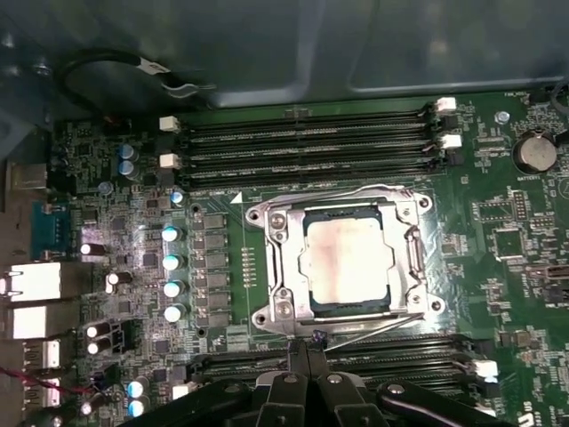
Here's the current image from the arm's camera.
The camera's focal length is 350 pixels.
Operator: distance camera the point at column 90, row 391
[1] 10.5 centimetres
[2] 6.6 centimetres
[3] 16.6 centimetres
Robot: 3
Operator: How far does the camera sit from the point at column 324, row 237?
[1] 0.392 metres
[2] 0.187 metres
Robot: 2
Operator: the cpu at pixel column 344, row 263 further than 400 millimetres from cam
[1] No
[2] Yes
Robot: 1
